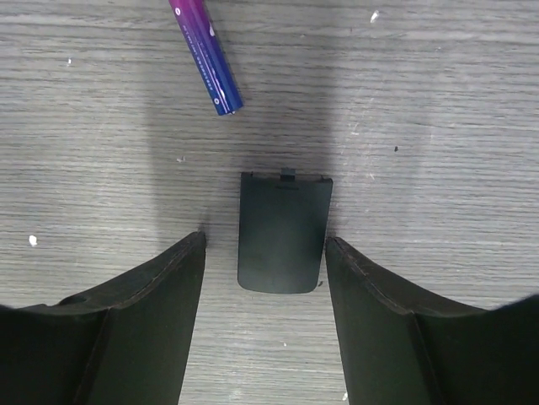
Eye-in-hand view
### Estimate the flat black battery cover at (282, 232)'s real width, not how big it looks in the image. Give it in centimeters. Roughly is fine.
4

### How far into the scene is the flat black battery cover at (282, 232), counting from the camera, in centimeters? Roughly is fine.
14

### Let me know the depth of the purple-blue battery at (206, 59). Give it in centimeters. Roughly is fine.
11

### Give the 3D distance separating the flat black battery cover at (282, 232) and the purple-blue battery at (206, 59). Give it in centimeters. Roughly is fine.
7

